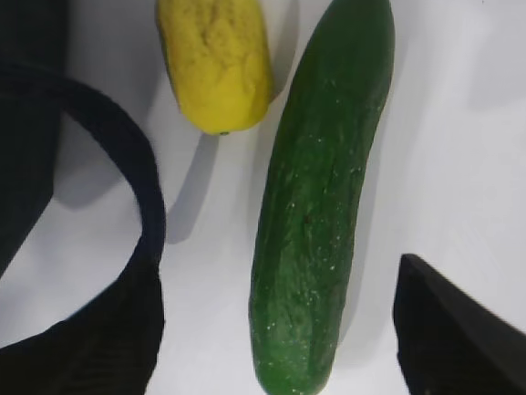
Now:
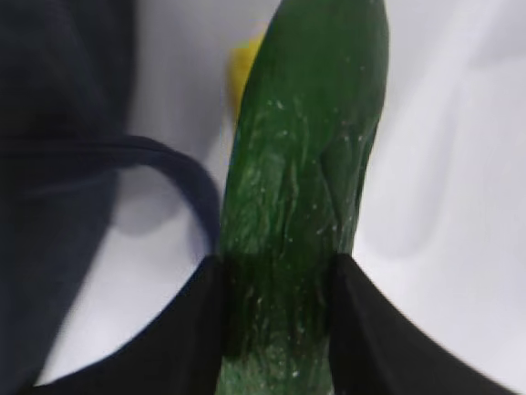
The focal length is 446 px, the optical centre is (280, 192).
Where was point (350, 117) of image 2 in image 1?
moved
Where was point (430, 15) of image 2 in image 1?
out of view
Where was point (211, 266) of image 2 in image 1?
on the gripper
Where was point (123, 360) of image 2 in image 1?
on the gripper
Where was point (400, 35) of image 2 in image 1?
out of view
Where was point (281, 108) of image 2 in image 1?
moved
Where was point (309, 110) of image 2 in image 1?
moved
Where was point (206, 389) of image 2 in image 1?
on the gripper
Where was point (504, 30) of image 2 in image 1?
out of view
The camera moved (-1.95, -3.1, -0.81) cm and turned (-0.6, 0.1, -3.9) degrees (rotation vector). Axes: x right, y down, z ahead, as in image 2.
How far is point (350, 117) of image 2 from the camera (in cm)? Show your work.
Same point in image 1: it moved, so can't triangulate
Depth ≈ 10.7 cm
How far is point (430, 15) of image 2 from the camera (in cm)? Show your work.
Same point in image 1: out of view, so can't triangulate
Depth ≈ 20.1 cm
